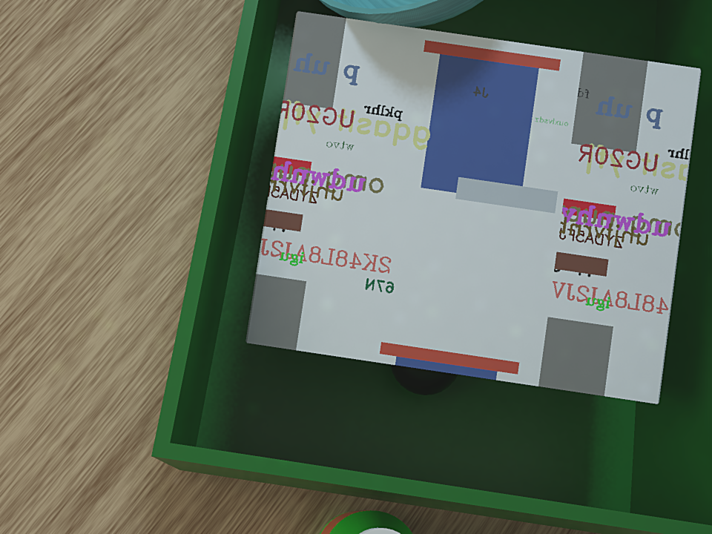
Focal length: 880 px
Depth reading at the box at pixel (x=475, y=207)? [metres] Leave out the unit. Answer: 0.421
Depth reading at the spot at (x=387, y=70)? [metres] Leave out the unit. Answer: 0.425
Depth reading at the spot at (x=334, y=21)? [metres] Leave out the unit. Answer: 0.426
